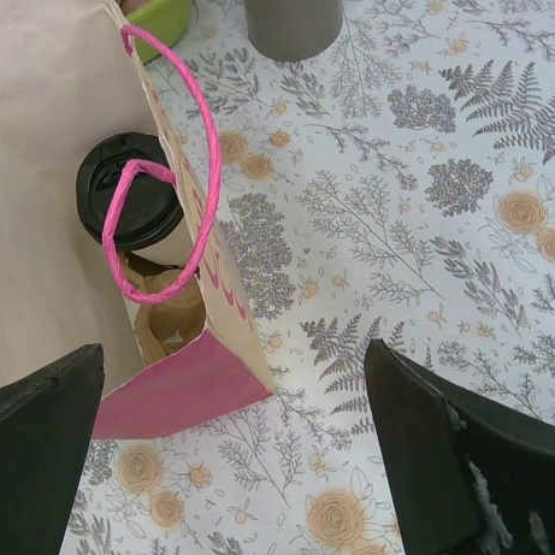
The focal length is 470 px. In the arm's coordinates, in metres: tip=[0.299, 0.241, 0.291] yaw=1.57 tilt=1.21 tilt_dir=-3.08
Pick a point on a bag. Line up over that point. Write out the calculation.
Bag: pixel (1, 93)
Spot straight below the gripper: (289, 421)
Gap right in the picture ≈ -0.158 m
Gap up in the picture ≈ 0.180 m
Picture right, in the arm's axes = (cos(yaw), sin(yaw)) = (cos(1.57), sin(1.57)) = (0.001, 1.000)
Picture up, in the arm's axes = (-sin(yaw), cos(yaw)) = (-1.000, 0.001)
Move = gap right × picture right + gap up × picture up = -0.158 × (0.001, 1.000) + 0.180 × (-1.000, 0.001) = (-0.180, -0.158) m
Target = tip + move = (0.299, 0.241) + (-0.180, -0.158) = (0.119, 0.083) m
Length of the move = √((-0.180)² + (-0.158)²) = 0.240 m
Already lined up (within 0.02 m)? 0.240 ≥ 0.02, so no
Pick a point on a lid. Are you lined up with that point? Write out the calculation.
Lid: pixel (151, 213)
Spot straight below the gripper: (289, 421)
Gap right in the picture ≈ -0.083 m
Gap up in the picture ≈ 0.129 m
Picture right, in the arm's axes = (cos(yaw), sin(yaw)) = (cos(1.57), sin(1.57)) = (0.001, 1.000)
Picture up, in the arm's axes = (-sin(yaw), cos(yaw)) = (-1.000, 0.001)
Move = gap right × picture right + gap up × picture up = -0.083 × (0.001, 1.000) + 0.129 × (-1.000, 0.001) = (-0.129, -0.083) m
Target = tip + move = (0.299, 0.241) + (-0.129, -0.083) = (0.170, 0.158) m
Length of the move = √((-0.129)² + (-0.083)²) = 0.153 m
Lined up (within 0.02 m)? 0.153 ≥ 0.02, so no
